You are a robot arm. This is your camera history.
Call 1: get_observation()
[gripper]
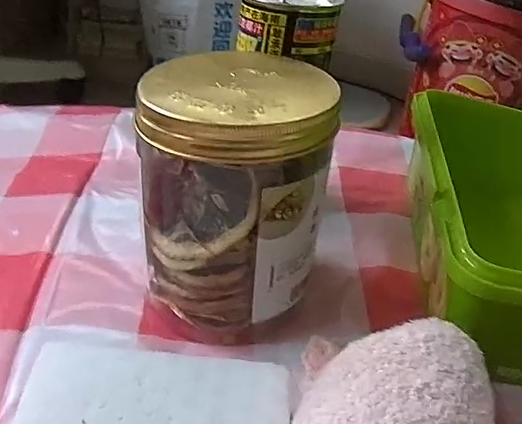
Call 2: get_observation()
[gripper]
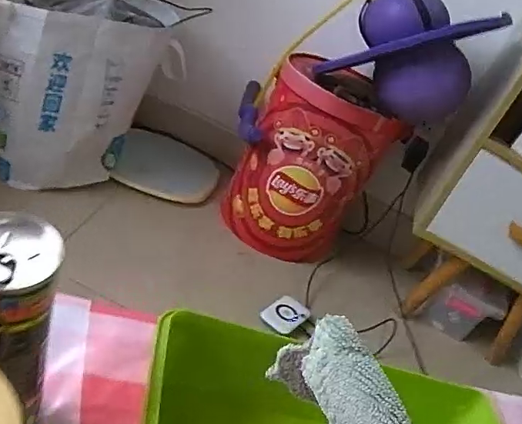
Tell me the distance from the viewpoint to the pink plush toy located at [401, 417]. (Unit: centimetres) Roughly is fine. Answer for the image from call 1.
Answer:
15 cm
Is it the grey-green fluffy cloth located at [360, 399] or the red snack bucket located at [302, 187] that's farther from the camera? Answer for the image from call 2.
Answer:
the red snack bucket
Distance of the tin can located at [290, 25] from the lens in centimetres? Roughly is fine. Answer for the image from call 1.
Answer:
27 cm
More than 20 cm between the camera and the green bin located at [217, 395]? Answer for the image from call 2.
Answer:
yes
